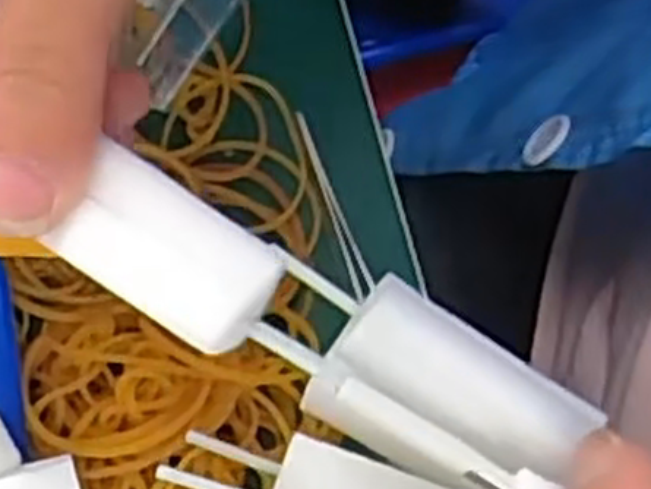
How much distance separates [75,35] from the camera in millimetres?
171

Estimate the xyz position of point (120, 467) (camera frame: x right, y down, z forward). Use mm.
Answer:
(-48, 53, 257)

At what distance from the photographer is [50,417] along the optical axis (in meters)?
0.265

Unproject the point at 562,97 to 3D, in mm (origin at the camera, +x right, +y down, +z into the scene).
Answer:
(80, -50, 406)

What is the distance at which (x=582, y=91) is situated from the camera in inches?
15.52

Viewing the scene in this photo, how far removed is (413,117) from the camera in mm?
520

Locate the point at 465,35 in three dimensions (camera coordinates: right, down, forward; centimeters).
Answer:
(7.5, -11.3, 63.6)

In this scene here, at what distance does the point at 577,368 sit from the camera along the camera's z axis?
43.0 centimetres

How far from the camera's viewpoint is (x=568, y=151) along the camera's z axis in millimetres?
379

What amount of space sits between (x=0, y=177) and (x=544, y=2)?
0.350 m

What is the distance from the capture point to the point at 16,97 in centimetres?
16.8

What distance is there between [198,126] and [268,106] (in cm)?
2.2

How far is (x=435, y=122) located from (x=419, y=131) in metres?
0.013

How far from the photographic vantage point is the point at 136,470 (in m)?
0.257

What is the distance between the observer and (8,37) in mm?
170

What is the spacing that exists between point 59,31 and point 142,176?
1.07 inches
